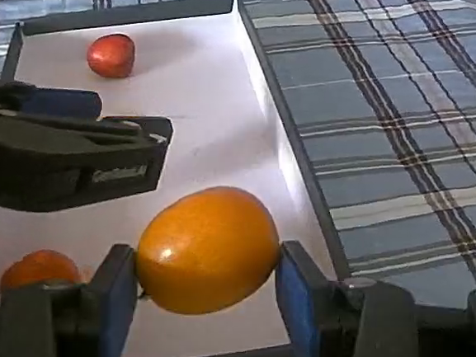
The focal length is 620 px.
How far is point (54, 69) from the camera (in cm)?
45.5
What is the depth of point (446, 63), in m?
0.445
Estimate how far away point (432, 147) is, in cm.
37.4
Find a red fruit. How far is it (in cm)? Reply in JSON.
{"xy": [111, 54], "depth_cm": 43.3}
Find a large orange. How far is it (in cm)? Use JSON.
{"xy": [208, 251], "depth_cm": 13.1}
